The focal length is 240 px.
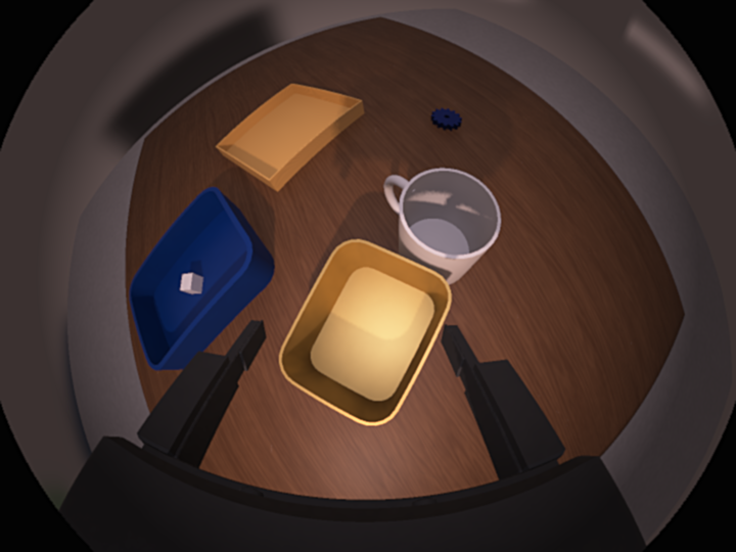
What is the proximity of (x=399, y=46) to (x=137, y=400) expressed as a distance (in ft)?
8.930

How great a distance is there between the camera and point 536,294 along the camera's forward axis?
258 mm

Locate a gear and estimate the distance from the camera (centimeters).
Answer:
(446, 119), 33.4 centimeters

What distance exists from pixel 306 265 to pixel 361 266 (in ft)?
0.242

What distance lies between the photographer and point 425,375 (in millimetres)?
251

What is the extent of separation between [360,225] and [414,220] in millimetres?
70

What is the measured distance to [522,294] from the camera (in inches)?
10.24

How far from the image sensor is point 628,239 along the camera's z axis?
9.94 inches

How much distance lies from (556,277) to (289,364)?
0.343 meters

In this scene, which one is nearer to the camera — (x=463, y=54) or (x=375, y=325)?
(x=375, y=325)

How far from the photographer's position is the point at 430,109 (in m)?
0.359

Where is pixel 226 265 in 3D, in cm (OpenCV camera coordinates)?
(-20.9, -1.6, 31.4)

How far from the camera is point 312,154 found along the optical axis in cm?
34.8

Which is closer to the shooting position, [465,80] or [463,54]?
[465,80]

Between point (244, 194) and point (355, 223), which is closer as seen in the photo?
point (355, 223)

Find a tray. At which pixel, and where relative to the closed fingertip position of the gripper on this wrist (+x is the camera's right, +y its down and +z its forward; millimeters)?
(288, 132), offset (-138, -295, 255)

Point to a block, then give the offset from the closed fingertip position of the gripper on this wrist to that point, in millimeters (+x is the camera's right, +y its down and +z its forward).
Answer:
(191, 283), offset (-250, -18, 167)

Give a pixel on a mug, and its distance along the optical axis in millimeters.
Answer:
[444,220], 293 millimeters

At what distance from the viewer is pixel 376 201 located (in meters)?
0.315

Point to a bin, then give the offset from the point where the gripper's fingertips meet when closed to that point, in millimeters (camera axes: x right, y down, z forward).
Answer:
(365, 331), offset (5, 34, 148)

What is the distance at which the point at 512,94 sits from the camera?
36.3 cm

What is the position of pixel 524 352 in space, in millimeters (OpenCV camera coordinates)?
(191, 93, 242)
